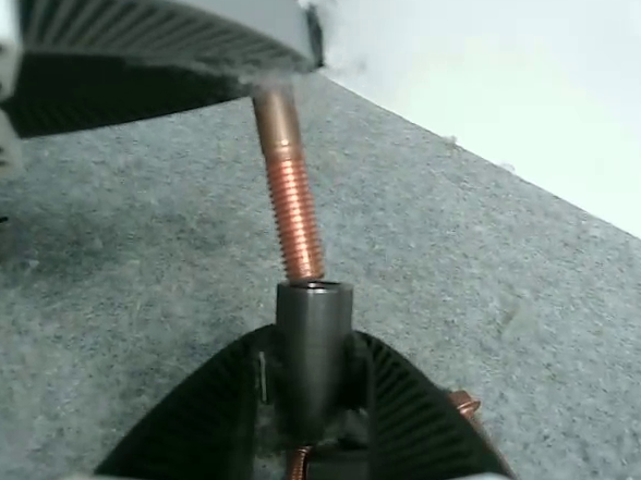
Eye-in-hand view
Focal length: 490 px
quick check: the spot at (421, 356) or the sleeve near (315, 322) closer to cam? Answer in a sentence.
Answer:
In the comparison between the spot at (421, 356) and the sleeve near (315, 322), the closer to the camera is the sleeve near (315, 322).
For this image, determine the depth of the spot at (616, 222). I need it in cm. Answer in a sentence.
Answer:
The camera's distance to the spot at (616, 222) comes out to 41.1 cm.
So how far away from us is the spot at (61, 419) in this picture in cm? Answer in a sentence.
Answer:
The camera is separated from the spot at (61, 419) by 20.5 cm.
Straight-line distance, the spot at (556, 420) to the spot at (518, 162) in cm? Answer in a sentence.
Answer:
Measured point to point, the spot at (556, 420) and the spot at (518, 162) are 26.9 cm apart.
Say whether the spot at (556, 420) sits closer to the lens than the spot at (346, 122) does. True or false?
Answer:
true
